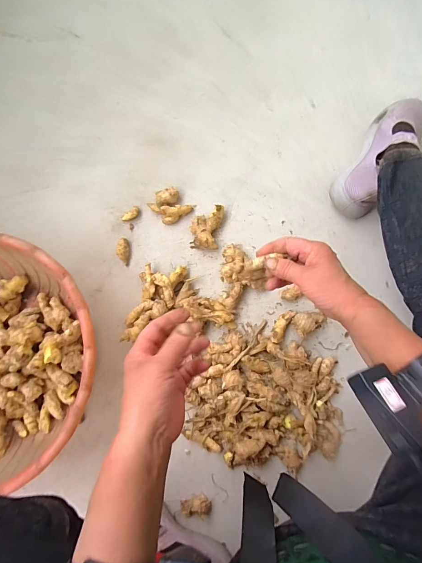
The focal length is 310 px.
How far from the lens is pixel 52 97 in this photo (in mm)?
621

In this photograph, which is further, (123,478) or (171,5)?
(171,5)

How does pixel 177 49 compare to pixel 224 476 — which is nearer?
pixel 224 476

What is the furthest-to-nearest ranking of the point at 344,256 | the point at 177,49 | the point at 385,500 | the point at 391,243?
1. the point at 177,49
2. the point at 344,256
3. the point at 391,243
4. the point at 385,500

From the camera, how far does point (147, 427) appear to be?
0.252 meters

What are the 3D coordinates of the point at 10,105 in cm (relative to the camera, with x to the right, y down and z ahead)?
(-39.8, -35.1, 62.1)

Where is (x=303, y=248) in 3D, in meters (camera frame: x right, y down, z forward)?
(0.103, -0.037, 0.349)

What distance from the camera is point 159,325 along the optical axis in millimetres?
323

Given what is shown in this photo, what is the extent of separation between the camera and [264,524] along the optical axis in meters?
0.299

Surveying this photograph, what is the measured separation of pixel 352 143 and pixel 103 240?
1.687 ft

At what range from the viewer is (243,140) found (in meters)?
0.614

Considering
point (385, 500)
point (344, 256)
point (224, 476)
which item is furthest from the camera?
point (344, 256)

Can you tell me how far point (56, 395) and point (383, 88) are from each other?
0.852 m

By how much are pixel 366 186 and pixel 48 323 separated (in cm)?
58.1

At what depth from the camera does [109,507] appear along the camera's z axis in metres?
0.229

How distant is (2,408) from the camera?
0.490m

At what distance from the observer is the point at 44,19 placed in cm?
65.6

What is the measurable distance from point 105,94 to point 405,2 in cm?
68.1

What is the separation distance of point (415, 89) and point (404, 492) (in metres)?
0.727

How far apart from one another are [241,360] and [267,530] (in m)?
0.256

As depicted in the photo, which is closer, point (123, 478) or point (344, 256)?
point (123, 478)

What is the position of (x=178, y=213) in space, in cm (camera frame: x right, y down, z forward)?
(-6.0, -12.6, 57.4)

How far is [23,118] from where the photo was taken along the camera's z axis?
618 millimetres
